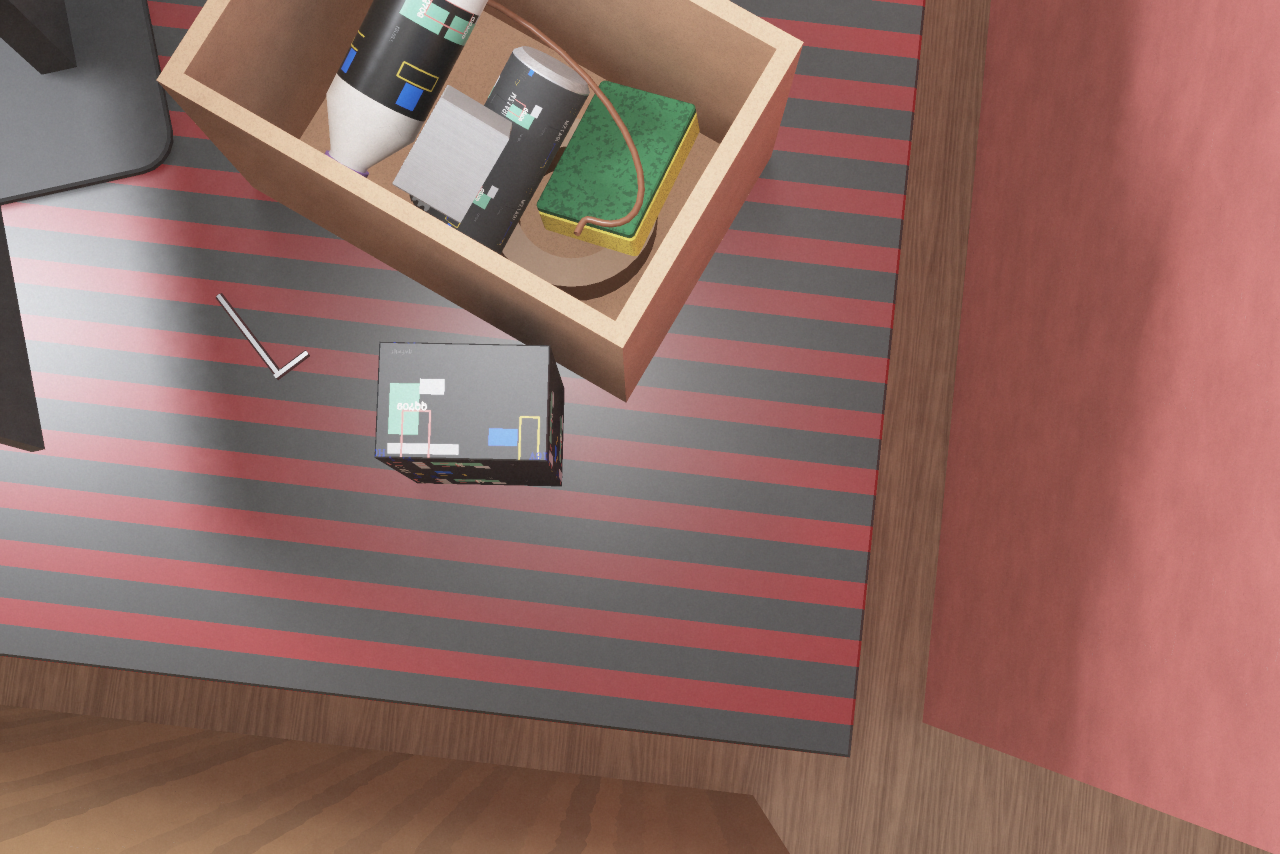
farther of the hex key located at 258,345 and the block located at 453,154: the hex key
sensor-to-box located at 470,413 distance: 89.9 cm
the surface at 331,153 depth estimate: 98.5 cm
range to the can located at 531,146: 95.6 cm
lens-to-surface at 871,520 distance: 106.7 cm
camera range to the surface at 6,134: 108.8 cm
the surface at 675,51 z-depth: 97.0 cm
